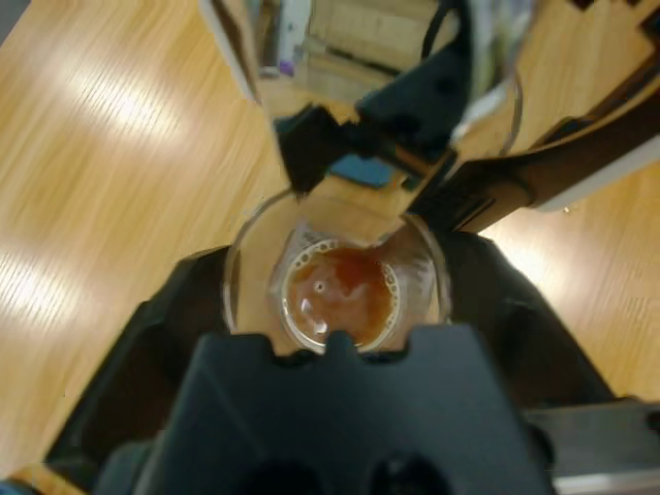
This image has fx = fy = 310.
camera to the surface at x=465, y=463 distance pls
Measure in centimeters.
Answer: It's 4 cm away.
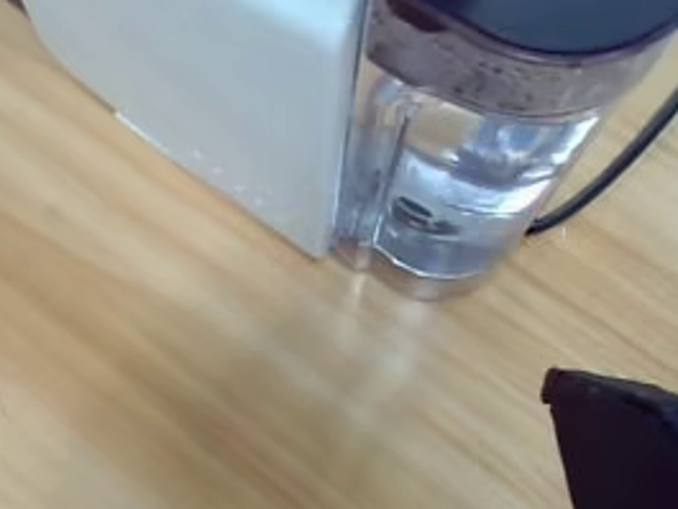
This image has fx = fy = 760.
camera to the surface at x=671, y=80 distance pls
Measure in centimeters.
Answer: It's 41 cm away.
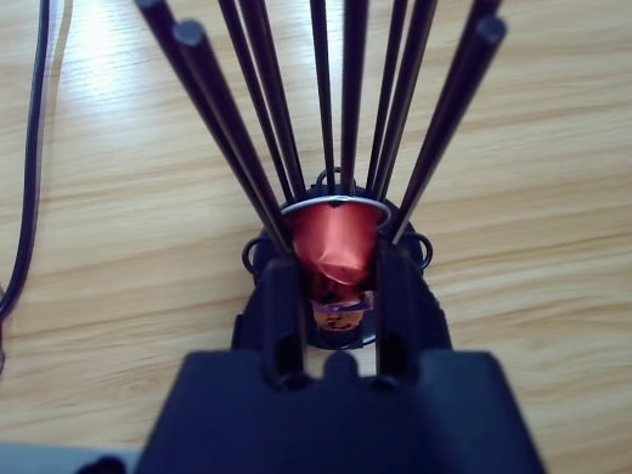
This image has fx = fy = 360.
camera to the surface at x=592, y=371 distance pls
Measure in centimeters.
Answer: It's 21 cm away.
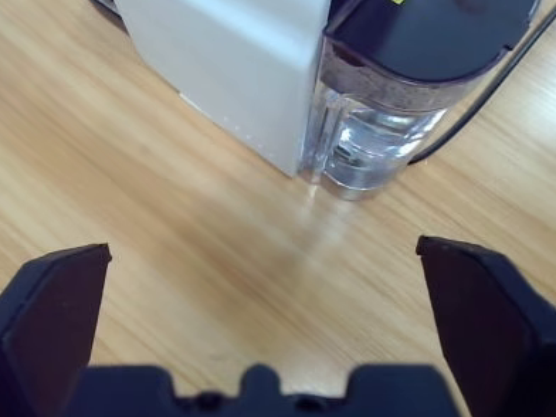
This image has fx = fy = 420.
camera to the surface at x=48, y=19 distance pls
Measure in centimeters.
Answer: It's 40 cm away.
